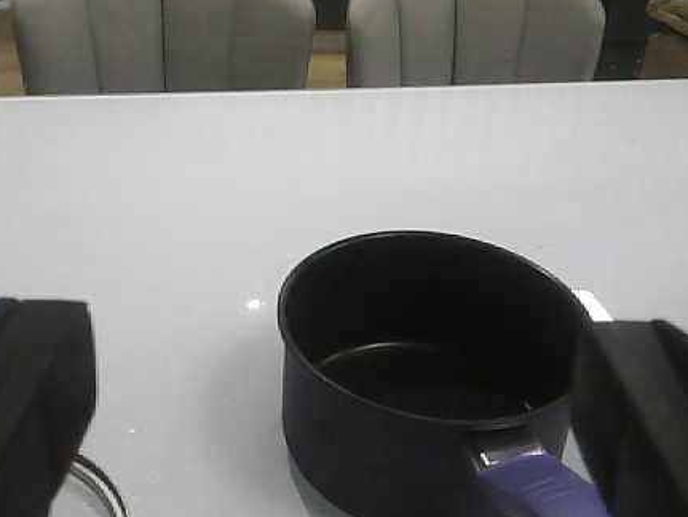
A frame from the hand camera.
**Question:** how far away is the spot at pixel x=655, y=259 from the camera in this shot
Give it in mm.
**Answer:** About 651 mm.

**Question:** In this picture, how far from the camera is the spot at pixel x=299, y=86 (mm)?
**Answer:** About 1298 mm.

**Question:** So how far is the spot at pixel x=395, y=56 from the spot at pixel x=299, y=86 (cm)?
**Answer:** About 18.1 cm.

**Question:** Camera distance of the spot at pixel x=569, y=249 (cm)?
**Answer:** About 65.5 cm.

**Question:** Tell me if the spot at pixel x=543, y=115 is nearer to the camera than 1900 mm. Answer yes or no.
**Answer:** Yes.

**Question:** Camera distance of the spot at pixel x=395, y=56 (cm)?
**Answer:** About 134.0 cm.

